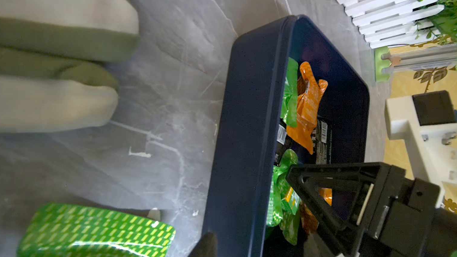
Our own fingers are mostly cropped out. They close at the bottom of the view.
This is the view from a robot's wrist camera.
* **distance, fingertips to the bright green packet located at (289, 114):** 0.130 m
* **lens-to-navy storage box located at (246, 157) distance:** 0.140 m
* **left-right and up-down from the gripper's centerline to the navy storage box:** left: 0.007 m, up: 0.009 m
